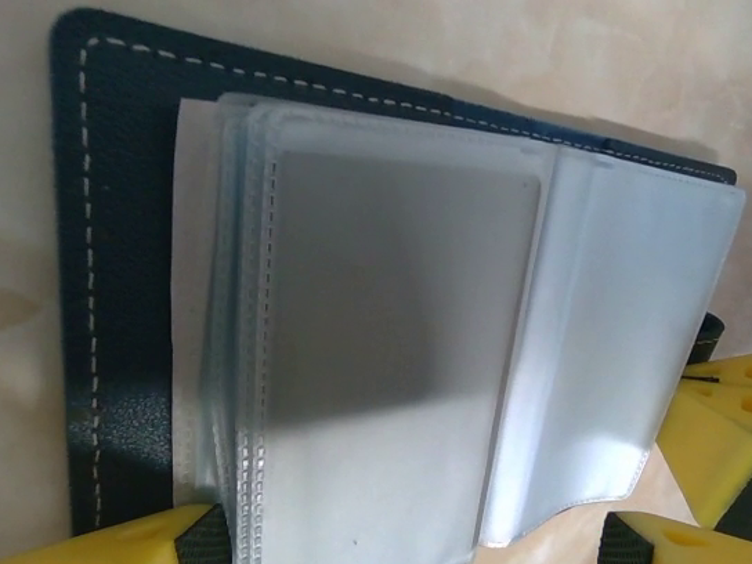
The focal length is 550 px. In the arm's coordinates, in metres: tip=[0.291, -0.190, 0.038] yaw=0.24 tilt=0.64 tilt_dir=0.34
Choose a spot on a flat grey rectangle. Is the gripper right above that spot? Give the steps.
Flat grey rectangle: at (393, 360)
Going straight down, the gripper lands at: (380, 500)
Offset right in the image ~ 0.003 m
Offset up in the image ~ 0.028 m
Image right, in the arm's axes = (cos(yaw), sin(yaw)) = (cos(0.24), sin(0.24)) = (0.971, 0.238)
Image up, in the arm's axes = (-sin(yaw), cos(yaw)) = (-0.238, 0.971)
Move = offset right * image right + offset up * image up = 0.003 * (0.971, 0.238) + 0.028 * (-0.238, 0.971) = (-0.004, 0.028) m
Target = tip + move = (0.291, -0.190) + (-0.004, 0.028) = (0.287, -0.162) m
Length of the move = sqrt((-0.004)**2 + 0.028**2) = 0.028 m
Lined up (within 0.02 m)? 0.028 >= 0.02, so no
